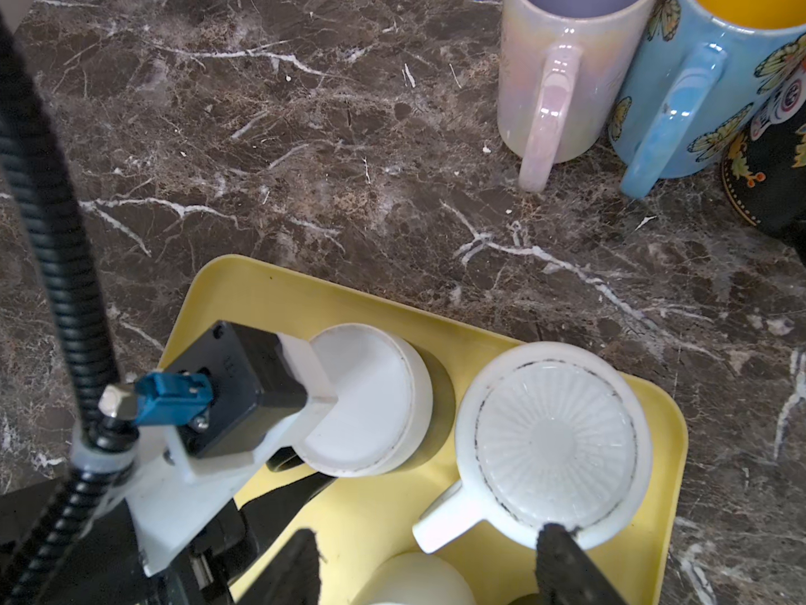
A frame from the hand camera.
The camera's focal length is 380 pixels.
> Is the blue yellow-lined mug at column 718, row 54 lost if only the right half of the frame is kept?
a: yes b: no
b
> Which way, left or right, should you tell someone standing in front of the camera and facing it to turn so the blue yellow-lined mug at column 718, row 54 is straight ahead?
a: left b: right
a
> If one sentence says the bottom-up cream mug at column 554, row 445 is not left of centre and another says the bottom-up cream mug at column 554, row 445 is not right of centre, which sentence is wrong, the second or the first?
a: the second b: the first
a
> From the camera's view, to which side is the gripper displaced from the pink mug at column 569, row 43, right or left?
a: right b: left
b
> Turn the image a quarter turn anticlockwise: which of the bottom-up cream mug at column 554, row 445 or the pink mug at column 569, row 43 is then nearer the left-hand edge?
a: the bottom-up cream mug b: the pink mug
b
